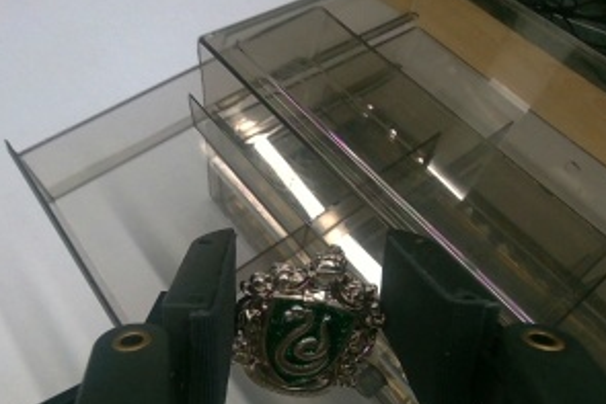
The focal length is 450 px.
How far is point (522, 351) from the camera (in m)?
0.063
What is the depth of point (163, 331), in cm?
6.7
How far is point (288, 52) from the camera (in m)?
0.183
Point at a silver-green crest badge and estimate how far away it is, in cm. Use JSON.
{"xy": [309, 320], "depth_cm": 8.9}
